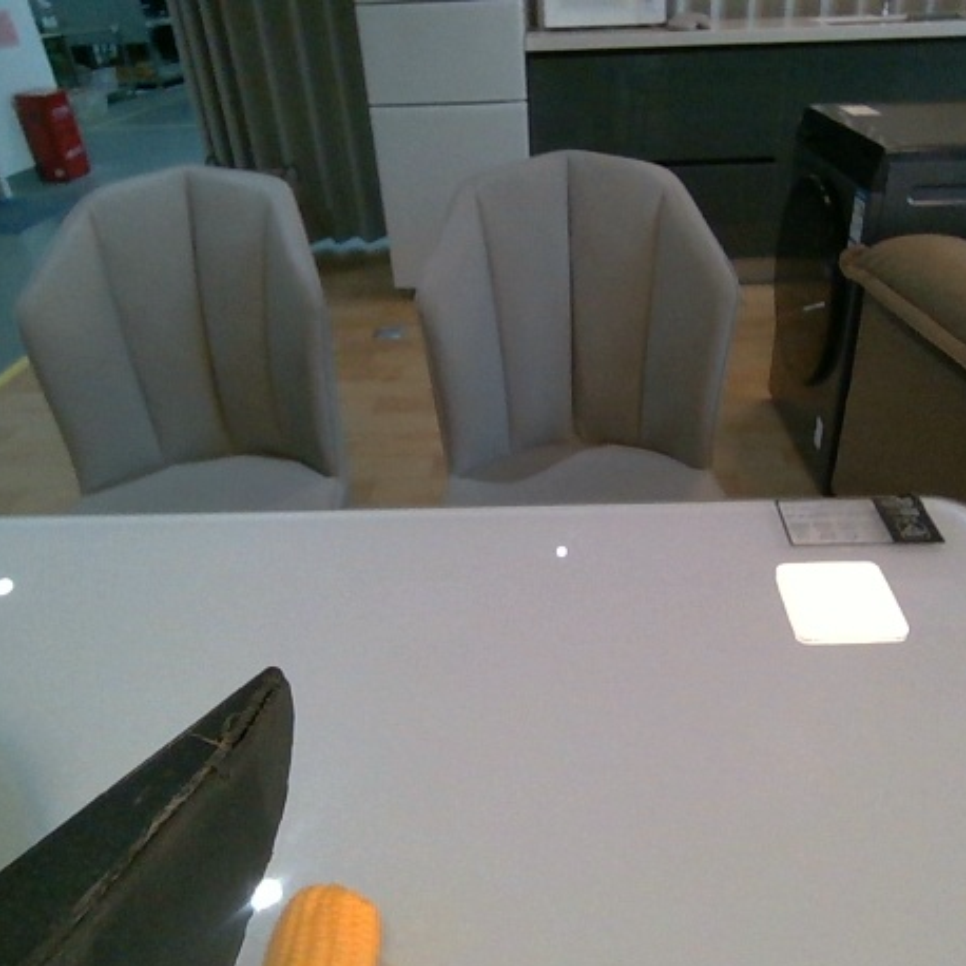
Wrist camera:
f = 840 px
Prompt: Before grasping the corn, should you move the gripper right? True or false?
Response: False.

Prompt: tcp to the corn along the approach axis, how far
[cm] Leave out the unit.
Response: 14.8

